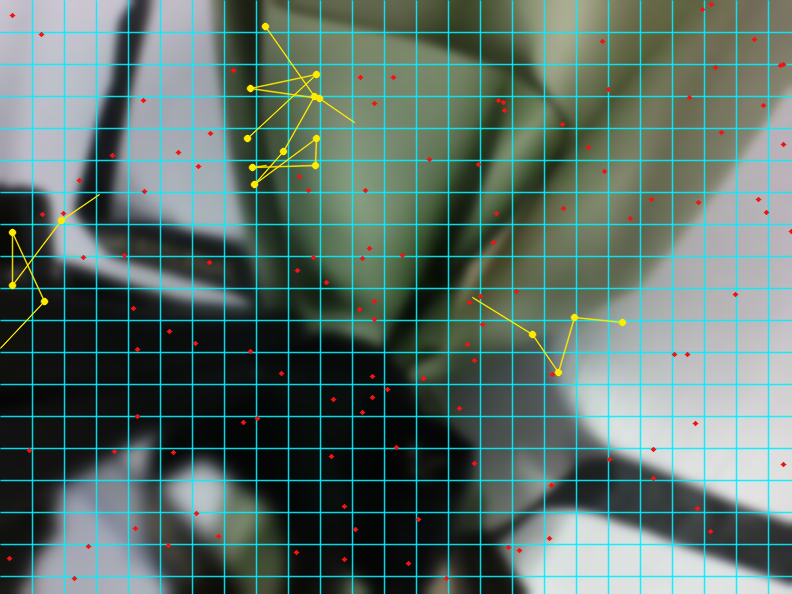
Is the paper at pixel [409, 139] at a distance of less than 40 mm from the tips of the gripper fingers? no
